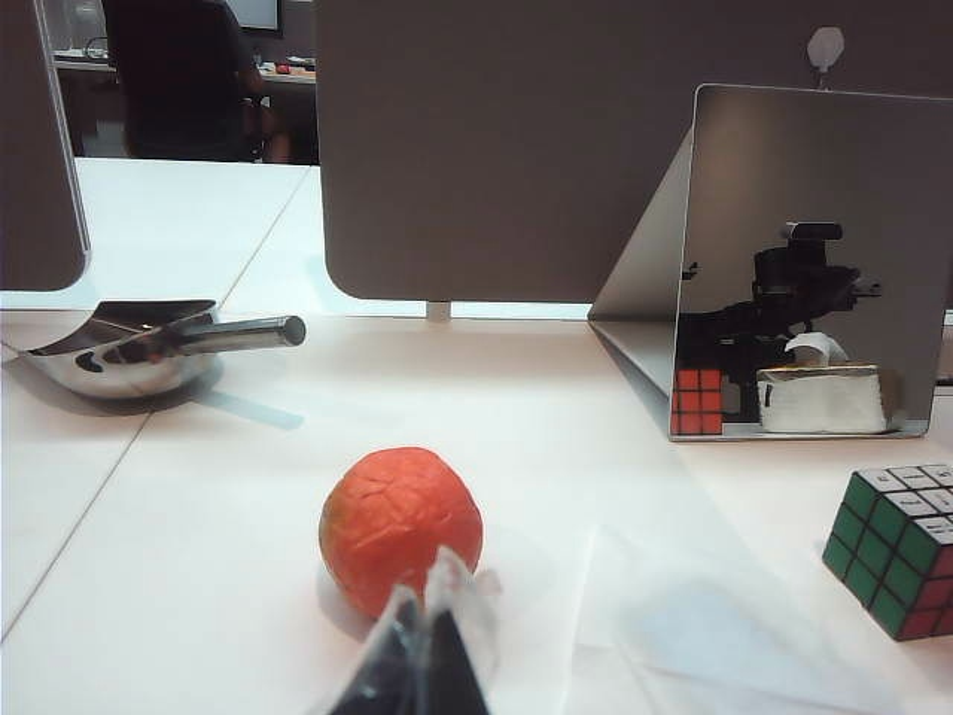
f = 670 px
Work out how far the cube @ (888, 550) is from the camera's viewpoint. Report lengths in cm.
Close to 32 cm.

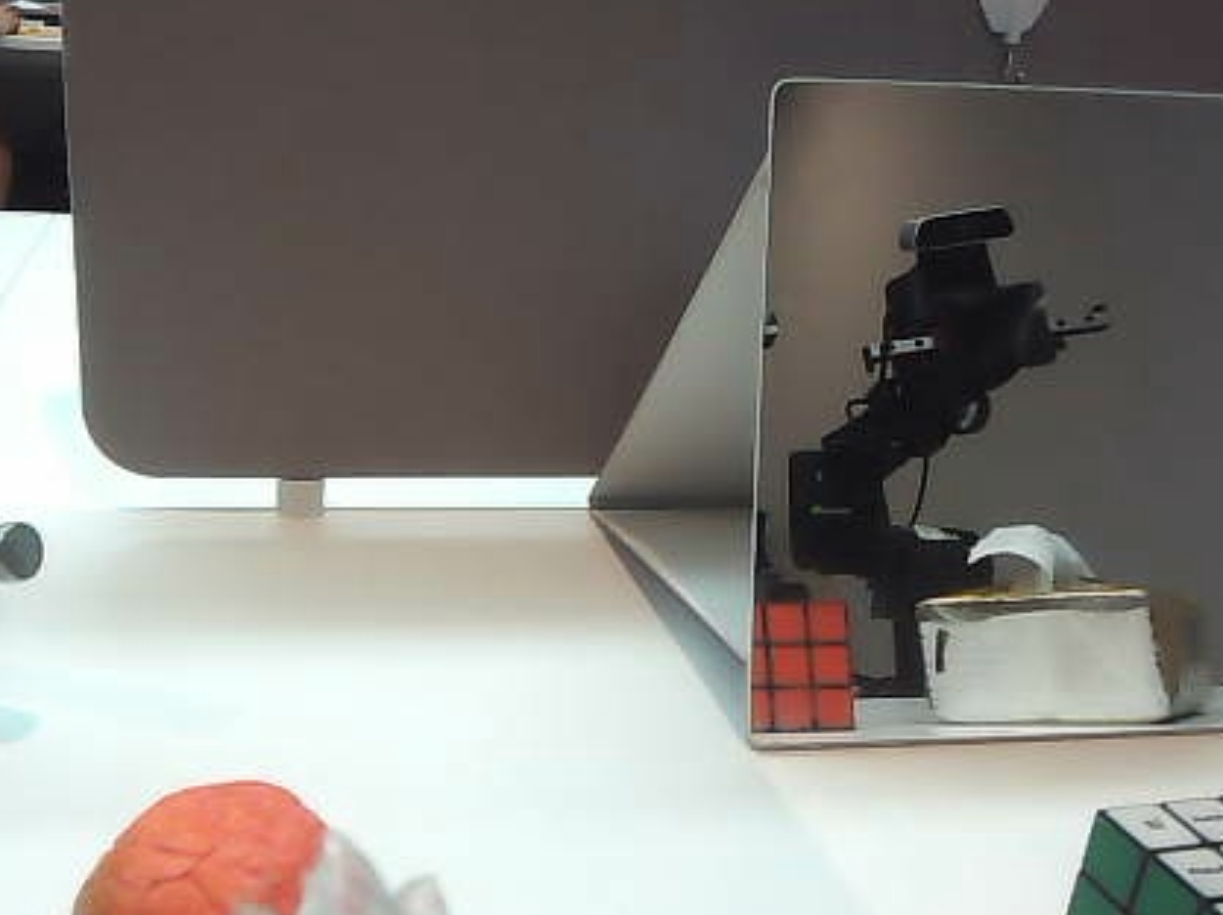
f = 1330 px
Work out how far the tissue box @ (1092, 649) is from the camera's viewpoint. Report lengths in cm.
Close to 49 cm.

